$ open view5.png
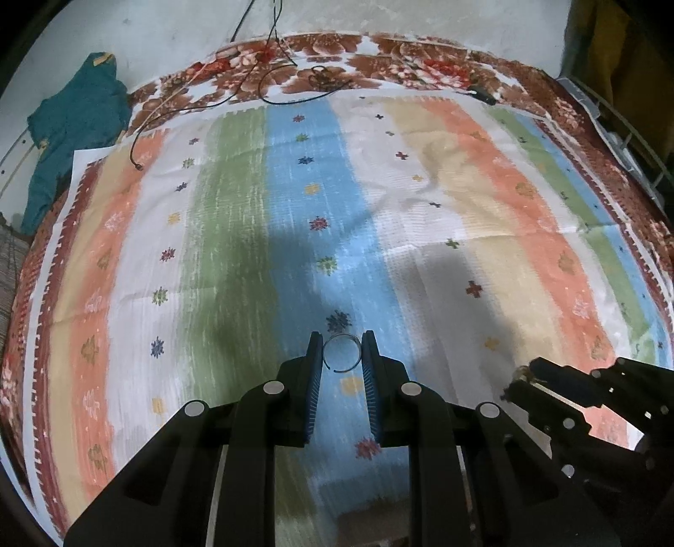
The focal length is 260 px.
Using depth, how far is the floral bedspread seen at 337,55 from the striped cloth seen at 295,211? 58 cm
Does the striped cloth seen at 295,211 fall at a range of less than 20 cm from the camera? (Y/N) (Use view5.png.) N
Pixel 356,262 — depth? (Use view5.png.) 26 cm
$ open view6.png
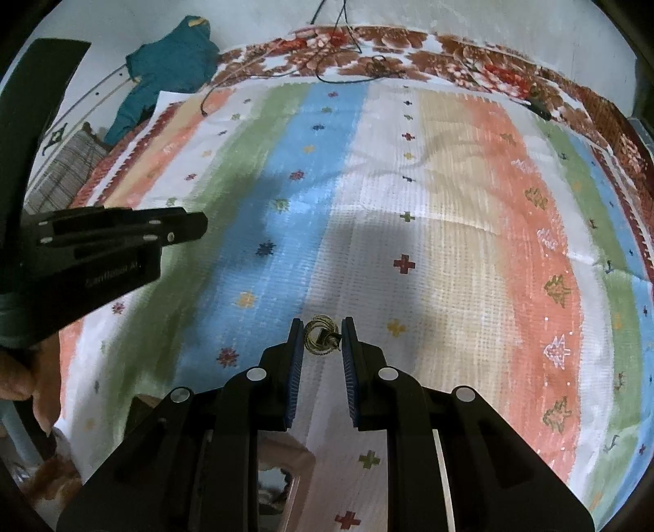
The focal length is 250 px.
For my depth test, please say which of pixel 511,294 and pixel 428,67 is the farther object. Pixel 428,67
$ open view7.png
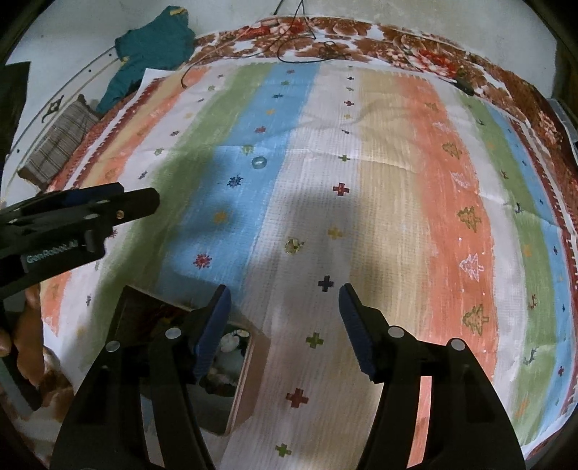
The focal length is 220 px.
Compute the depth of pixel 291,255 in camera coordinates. 23 cm
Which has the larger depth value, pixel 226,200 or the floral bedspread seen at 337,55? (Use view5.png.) The floral bedspread seen at 337,55
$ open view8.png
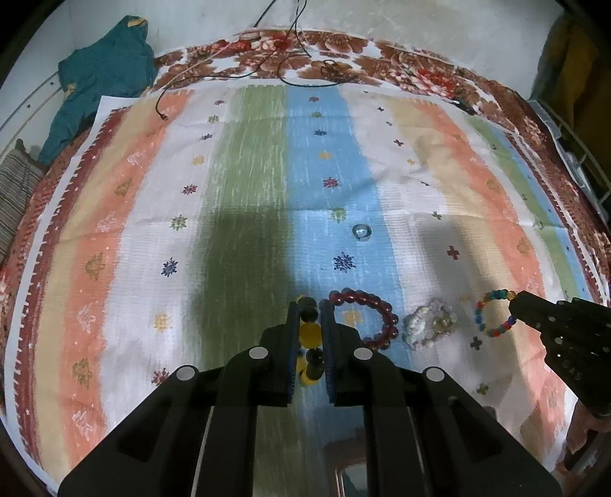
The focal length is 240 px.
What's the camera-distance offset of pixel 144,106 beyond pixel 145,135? 5 cm
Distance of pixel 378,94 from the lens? 46 cm
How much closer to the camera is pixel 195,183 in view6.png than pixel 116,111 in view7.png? 18 cm
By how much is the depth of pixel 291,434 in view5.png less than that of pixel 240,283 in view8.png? 16 cm
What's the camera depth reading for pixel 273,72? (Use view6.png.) 52 cm
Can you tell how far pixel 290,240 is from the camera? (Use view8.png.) 25 cm
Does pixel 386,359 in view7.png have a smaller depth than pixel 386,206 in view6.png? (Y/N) Y
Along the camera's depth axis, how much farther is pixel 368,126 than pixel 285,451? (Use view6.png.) 18 cm
